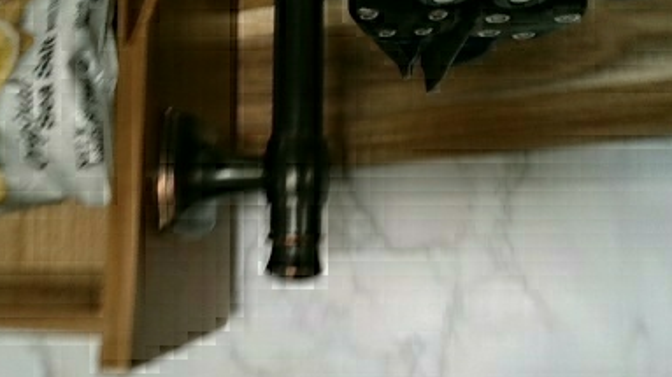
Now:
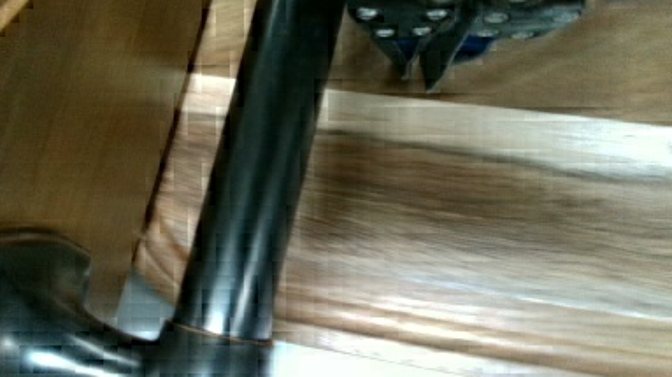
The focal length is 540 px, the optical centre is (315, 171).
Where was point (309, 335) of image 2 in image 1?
hidden
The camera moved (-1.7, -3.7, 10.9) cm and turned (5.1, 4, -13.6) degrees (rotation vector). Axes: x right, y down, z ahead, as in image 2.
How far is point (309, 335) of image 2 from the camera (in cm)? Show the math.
Match in image 1: hidden, so can't triangulate
Depth by eye: about 18.2 cm
